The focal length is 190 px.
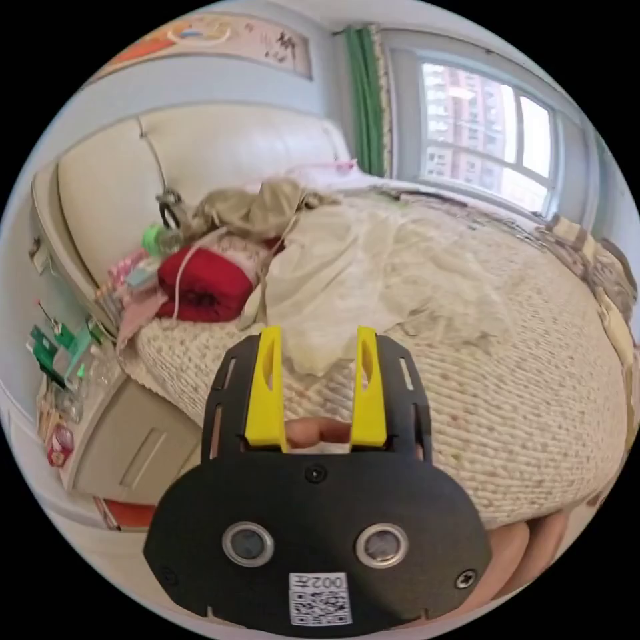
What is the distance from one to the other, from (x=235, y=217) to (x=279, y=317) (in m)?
0.23

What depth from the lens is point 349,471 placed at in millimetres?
46

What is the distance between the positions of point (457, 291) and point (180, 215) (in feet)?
1.76

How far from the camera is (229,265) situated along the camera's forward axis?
0.874 feet

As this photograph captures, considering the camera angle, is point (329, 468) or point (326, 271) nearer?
point (329, 468)

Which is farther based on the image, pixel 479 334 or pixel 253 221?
pixel 253 221

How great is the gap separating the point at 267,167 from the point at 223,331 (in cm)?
81.2

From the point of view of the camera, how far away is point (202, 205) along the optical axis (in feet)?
1.15

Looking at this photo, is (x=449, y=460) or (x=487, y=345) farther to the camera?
(x=487, y=345)

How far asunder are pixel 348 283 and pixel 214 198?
383mm

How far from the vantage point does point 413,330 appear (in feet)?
0.80

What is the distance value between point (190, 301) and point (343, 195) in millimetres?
886

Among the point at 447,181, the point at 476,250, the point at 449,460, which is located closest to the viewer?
the point at 449,460

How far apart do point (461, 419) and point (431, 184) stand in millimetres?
2475

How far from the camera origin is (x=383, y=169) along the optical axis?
1568 mm

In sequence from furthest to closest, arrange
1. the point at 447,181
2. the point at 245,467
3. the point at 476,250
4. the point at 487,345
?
the point at 447,181
the point at 476,250
the point at 487,345
the point at 245,467

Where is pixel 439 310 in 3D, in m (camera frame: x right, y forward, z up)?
(0.177, 0.254, 0.023)

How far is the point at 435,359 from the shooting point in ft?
0.63

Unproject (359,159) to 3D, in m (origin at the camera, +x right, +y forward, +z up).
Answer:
(0.392, 1.564, 1.815)

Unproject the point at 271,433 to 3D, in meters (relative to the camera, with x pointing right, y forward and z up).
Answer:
(-0.019, 0.061, -0.039)

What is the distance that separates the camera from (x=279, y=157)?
67.9cm

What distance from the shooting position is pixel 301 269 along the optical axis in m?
0.29

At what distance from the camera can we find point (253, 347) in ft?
0.32
